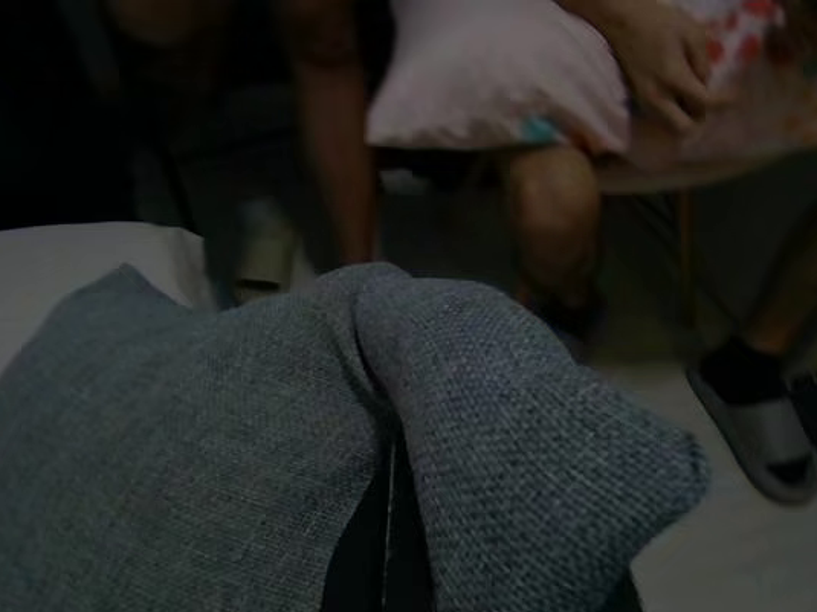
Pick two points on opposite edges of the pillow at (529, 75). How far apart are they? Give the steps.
True span ≈ 23.8 cm
Edges: (388, 71), (622, 78)
Span in pixels = √((622 - 388)² + (78 - 71)²) = 234 px
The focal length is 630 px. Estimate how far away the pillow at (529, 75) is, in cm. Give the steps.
Depth = focal length × true span / span in pixels = 630 × 23.8 / 234 = 64.1 cm
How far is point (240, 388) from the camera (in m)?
0.12
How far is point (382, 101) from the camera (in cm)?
64.4
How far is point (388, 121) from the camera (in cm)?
64.6
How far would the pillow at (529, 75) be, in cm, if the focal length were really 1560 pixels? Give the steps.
Depth = focal length × true span / span in pixels = 1560 × 23.8 / 234 = 158.7 cm
